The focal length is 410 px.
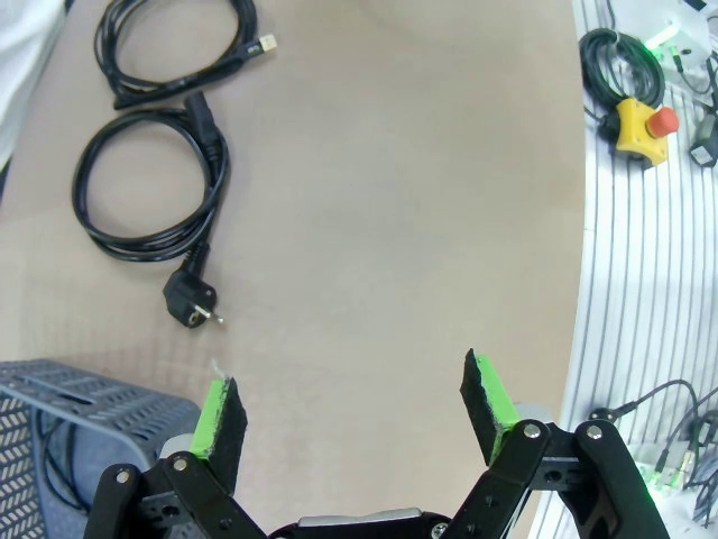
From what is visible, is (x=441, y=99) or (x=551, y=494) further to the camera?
(x=551, y=494)

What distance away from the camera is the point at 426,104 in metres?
0.334

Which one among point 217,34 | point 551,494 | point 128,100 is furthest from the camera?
point 551,494

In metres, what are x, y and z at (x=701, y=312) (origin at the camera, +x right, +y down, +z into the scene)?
(0.546, 0.060, 0.484)

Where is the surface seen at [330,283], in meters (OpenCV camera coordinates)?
(-0.024, 0.007, 0.323)

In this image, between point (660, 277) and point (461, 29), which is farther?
point (660, 277)

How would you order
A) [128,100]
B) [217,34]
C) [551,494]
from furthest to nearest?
[551,494], [217,34], [128,100]

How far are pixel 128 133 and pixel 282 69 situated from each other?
6.18 inches

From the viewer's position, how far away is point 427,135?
0.333 meters

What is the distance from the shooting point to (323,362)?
12.58 inches

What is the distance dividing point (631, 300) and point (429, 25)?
439 mm

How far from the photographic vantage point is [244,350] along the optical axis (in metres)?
0.318

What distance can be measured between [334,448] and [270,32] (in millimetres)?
380

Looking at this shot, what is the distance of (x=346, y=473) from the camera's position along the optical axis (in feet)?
1.033

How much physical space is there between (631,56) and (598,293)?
0.388 metres

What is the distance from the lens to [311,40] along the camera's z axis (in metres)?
0.334

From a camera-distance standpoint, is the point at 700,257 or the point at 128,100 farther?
the point at 700,257

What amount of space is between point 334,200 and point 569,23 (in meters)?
0.334

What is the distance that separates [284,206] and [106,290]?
18.1 centimetres

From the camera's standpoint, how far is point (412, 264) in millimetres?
326

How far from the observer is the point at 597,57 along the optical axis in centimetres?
47.2

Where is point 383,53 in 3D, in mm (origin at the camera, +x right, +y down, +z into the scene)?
(21, -203, 336)

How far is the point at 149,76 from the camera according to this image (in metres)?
0.328
